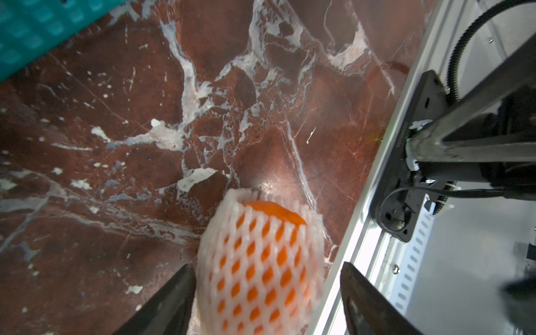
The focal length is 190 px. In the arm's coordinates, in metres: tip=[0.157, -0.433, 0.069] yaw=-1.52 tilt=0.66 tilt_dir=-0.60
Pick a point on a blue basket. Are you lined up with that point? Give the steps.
Blue basket: pixel (56, 21)
Where the gripper would land if lowered straight down: (266, 273)
Offset right in the image ≈ -0.098 m
Offset up in the image ≈ 0.121 m
Image right, in the arm's axes = (cos(yaw), sin(yaw)) = (cos(-1.52), sin(-1.52)) = (0.051, -0.999)
Image up, in the arm's axes = (-sin(yaw), cos(yaw)) = (0.999, 0.051)
Move = offset right × image right + offset up × image up = -0.098 × (0.051, -0.999) + 0.121 × (0.999, 0.051) = (0.116, 0.104) m
Target = tip + move = (0.157, -0.433) + (0.116, 0.104) = (0.273, -0.329) m
Distance to move = √(0.116² + 0.104²) = 0.156 m
Lined up (within 0.02 m)? 0.156 ≥ 0.02, so no
